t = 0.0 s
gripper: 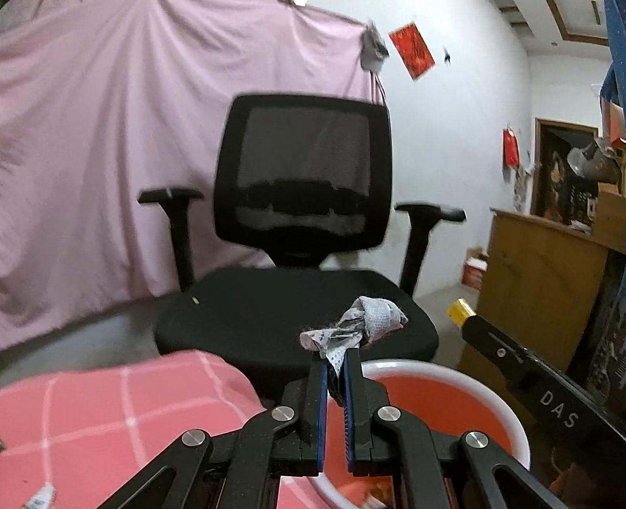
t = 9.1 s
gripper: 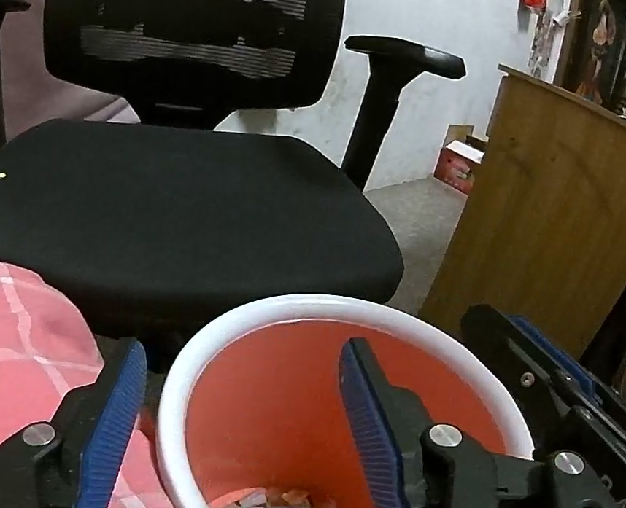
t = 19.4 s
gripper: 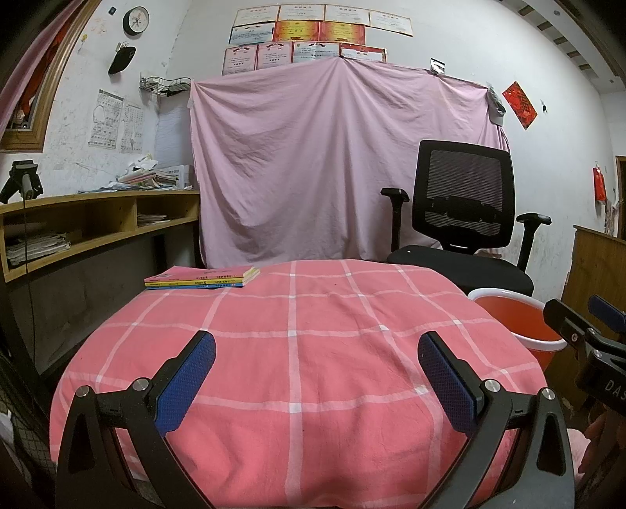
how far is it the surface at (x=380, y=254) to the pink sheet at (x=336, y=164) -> Somewhere around 502 mm.
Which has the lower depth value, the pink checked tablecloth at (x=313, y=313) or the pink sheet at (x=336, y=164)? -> The closer one is the pink checked tablecloth.
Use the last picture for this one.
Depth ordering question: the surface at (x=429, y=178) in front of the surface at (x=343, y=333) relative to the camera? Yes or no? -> no
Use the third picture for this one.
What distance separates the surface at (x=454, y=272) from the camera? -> The depth is 600 mm.
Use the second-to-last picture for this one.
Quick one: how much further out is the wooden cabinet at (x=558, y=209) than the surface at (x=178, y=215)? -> About 325 mm.
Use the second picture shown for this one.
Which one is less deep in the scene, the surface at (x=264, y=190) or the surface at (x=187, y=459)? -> Pretty sure it's the surface at (x=187, y=459).
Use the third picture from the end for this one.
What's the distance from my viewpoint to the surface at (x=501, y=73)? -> About 1964 mm from the camera.
